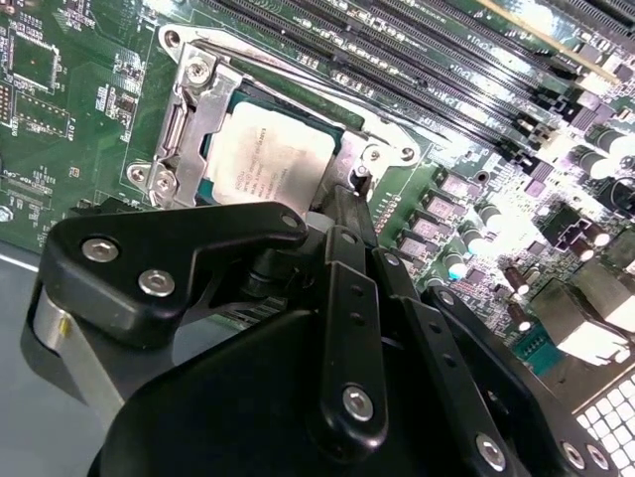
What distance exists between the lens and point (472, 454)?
0.064 metres

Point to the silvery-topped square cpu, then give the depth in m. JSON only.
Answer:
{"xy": [268, 154], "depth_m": 0.149}

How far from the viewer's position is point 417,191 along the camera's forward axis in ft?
0.533

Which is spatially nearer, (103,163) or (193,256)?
(193,256)

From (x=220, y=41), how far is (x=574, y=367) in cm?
20.4

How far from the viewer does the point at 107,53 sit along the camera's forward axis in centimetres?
14.1

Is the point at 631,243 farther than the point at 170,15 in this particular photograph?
Yes

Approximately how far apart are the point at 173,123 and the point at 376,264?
92 millimetres

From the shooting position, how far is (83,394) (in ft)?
0.240

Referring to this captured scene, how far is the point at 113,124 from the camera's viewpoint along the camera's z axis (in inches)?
6.08

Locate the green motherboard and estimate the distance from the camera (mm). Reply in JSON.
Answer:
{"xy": [60, 129], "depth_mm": 157}

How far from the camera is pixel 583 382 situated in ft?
0.569

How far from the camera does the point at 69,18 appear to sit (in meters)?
0.136

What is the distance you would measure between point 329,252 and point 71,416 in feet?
0.590

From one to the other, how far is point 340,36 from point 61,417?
225mm

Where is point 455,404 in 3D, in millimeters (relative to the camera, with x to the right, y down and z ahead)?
(26, 32, 73)

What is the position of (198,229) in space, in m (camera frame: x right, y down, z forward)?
(-0.028, -0.001, 0.093)

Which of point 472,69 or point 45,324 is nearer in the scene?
point 45,324

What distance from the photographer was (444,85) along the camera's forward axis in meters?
0.139
